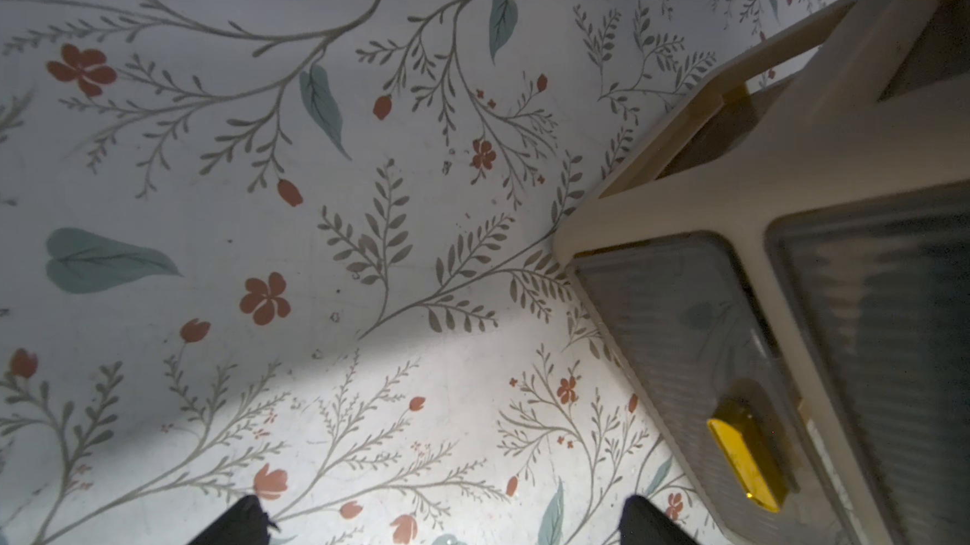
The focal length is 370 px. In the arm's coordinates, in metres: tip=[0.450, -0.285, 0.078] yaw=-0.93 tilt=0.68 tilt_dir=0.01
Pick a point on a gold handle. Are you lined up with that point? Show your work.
Gold handle: pixel (733, 426)
Spot straight below the gripper: (380, 449)
Gap right in the image ≈ 0.121 m
Gap up in the image ≈ 0.010 m
Image right, in the arm's axes = (cos(yaw), sin(yaw)) = (cos(-0.93), sin(-0.93)) = (0.598, -0.802)
Image up, in the arm's axes = (-sin(yaw), cos(yaw)) = (0.802, 0.598)
Move = gap right × image right + gap up × image up = 0.121 × (0.598, -0.802) + 0.010 × (0.802, 0.598) = (0.080, -0.091) m
Target = tip + move = (0.450, -0.285) + (0.080, -0.091) = (0.530, -0.376) m
Length of the move = √(0.080² + (-0.091)²) = 0.121 m
Lined up (within 0.02 m)? 0.121 ≥ 0.02, so no
